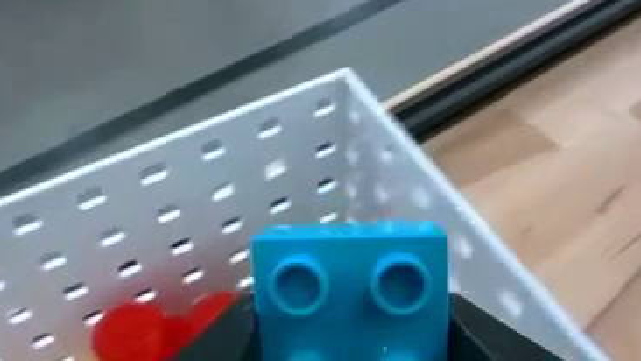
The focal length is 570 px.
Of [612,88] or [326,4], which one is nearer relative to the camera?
[612,88]

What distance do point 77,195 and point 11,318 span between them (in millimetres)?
56

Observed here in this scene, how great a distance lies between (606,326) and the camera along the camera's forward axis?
257 millimetres

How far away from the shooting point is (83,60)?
6.078 feet

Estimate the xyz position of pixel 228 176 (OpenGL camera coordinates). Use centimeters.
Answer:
(-3.1, 0.1, -19.1)

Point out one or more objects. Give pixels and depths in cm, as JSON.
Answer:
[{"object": "teal brick", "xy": [352, 325], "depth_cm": 9.1}]

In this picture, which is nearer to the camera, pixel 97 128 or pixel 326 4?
pixel 97 128

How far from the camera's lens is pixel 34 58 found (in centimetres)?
186.9

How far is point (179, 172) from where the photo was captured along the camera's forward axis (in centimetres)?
18.1

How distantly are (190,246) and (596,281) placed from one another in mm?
194

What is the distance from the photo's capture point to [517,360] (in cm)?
7.7

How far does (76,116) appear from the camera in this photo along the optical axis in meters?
1.675

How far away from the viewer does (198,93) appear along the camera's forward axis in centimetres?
171.7

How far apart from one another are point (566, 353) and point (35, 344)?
6.92 inches

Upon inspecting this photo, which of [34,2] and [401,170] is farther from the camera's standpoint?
[34,2]

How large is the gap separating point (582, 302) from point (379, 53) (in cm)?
159.9

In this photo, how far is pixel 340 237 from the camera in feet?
0.297

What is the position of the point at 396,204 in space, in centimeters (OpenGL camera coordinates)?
(2.4, -0.8, -18.2)
